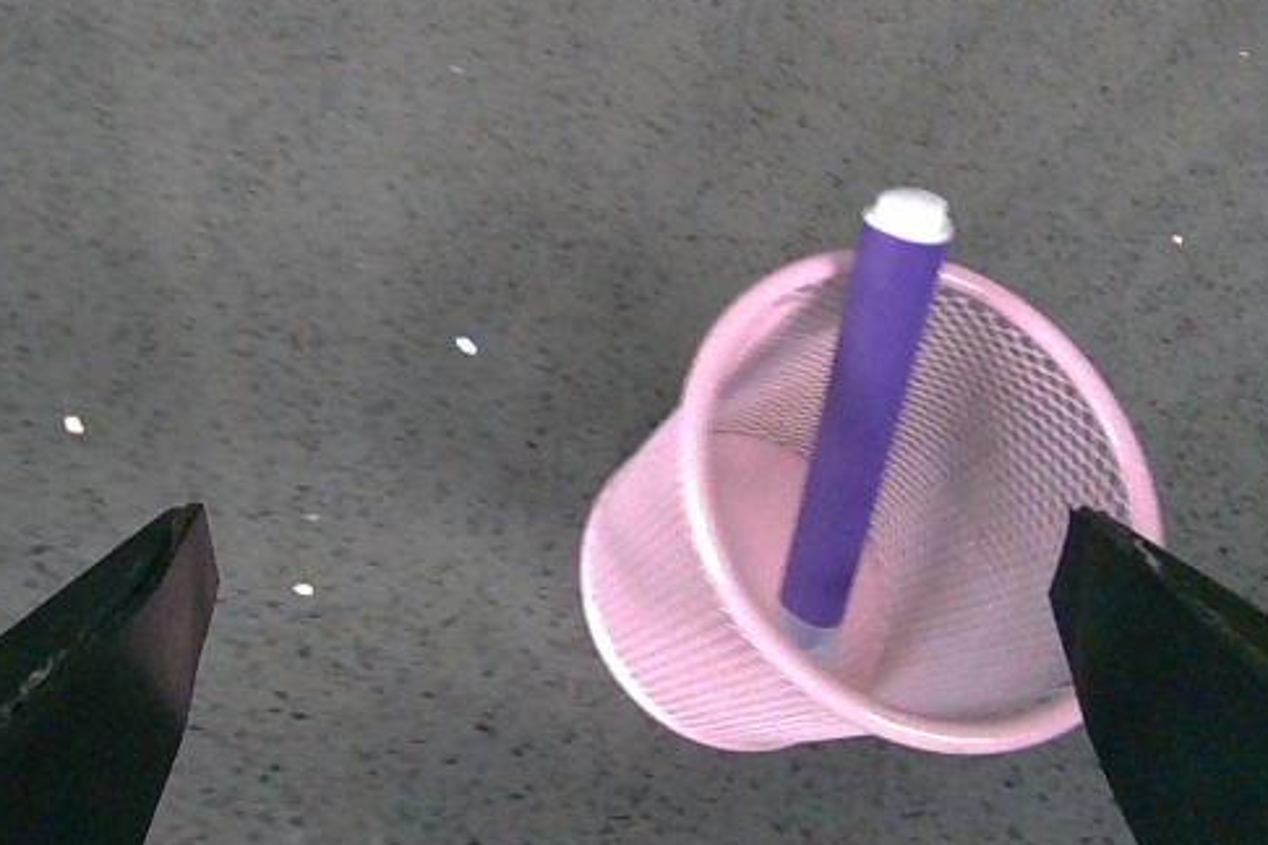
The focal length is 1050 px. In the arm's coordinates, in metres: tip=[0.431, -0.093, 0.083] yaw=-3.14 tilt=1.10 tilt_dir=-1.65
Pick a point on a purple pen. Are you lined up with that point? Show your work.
Purple pen: at (909, 225)
Spot straight below the gripper: (448, 794)
Offset right in the image: about 0.059 m
Offset up in the image: about 0.071 m
Image right, in the arm's axes = (cos(yaw), sin(yaw)) = (cos(-3.14), sin(-3.14)) = (-1.000, -0.002)
Image up, in the arm's axes = (-sin(yaw), cos(yaw)) = (0.002, -1.000)
Move = offset right * image right + offset up * image up = 0.059 * (-1.000, -0.002) + 0.071 * (0.002, -1.000) = (-0.059, -0.071) m
Target = tip + move = (0.431, -0.093) + (-0.059, -0.071) = (0.372, -0.164) m
Length of the move = sqrt((-0.059)^2 + (-0.071)^2) = 0.092 m
Lined up (within 0.02 m)? 0.092 >= 0.02, so no
